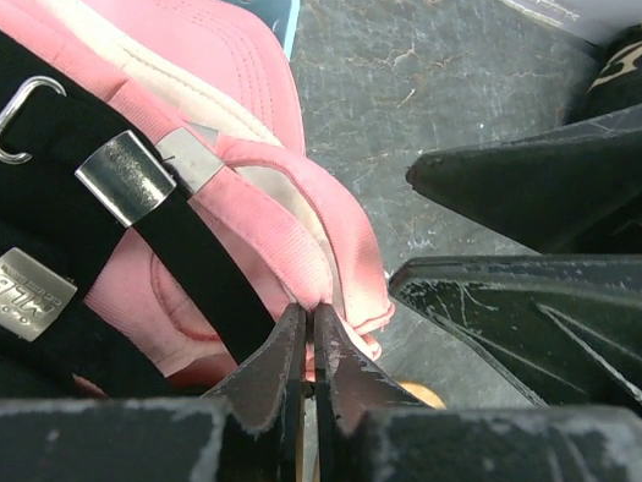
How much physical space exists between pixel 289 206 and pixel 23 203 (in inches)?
2.90

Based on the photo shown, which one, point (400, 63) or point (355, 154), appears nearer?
point (355, 154)

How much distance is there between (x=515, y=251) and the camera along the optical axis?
0.56 m

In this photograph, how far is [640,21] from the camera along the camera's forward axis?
2.196 ft

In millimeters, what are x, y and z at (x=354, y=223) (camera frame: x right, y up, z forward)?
(11, 6, 154)

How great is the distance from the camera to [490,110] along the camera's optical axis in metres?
0.55

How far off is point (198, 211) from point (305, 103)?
0.27 metres

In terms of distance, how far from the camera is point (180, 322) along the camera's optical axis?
0.14m

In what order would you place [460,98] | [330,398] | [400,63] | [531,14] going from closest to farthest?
[330,398], [400,63], [460,98], [531,14]

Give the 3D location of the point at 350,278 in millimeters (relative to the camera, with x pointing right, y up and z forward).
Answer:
(9, -12, 150)

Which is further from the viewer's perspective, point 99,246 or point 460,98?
point 460,98

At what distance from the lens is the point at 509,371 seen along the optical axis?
133 mm

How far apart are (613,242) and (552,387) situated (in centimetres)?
6.5

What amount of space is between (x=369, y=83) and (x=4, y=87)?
35.9cm

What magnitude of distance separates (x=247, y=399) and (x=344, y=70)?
387 mm

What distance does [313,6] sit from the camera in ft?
1.33

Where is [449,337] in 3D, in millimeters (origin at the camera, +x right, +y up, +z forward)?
(130, -98, 484)

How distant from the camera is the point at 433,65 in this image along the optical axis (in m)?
0.49

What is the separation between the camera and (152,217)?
0.438 ft

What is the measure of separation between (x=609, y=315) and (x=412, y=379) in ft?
1.17

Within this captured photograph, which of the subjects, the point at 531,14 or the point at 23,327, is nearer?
the point at 23,327

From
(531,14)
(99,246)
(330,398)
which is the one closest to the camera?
(330,398)

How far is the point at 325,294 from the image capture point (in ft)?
0.47
